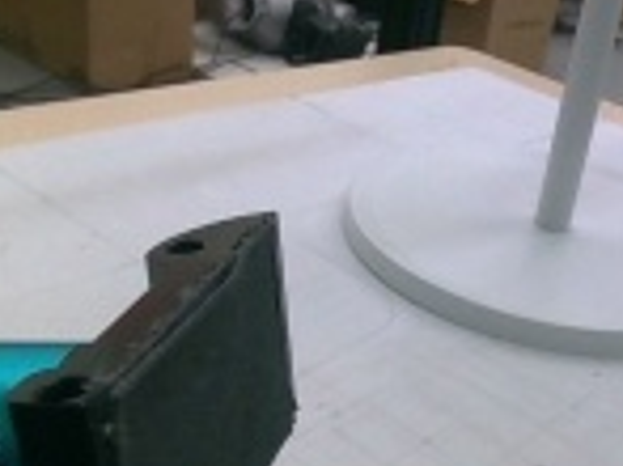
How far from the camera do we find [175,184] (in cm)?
49.1

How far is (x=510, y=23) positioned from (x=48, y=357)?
2.83 m

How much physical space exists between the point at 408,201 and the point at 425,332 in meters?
0.10

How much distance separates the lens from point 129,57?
7.652 feet

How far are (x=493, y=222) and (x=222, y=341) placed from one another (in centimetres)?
38.4

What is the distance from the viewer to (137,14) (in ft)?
7.53

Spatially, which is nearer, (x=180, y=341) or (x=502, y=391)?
(x=180, y=341)

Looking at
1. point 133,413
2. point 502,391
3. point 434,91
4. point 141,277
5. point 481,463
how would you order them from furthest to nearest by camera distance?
1. point 434,91
2. point 141,277
3. point 502,391
4. point 481,463
5. point 133,413

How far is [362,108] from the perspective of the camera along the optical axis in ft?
2.06

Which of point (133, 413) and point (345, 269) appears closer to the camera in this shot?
point (133, 413)

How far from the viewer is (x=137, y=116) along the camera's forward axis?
0.57 meters

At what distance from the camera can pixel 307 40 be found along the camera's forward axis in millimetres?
2625

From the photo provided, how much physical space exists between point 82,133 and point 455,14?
2.31 metres

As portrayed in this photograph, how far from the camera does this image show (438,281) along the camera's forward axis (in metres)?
0.40

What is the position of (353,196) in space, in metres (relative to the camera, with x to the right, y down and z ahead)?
(0.022, -0.018, 0.466)

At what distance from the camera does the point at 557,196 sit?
1.485ft

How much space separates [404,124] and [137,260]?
0.24m

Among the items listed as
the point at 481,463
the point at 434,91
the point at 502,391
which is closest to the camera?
the point at 481,463

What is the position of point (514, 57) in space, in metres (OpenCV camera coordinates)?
(0.642, -0.561, 2.864)

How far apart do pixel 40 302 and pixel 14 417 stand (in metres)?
0.32

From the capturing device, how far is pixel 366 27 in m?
2.61

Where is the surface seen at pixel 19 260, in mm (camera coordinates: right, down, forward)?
(-114, 11, 411)

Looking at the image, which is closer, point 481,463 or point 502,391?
point 481,463
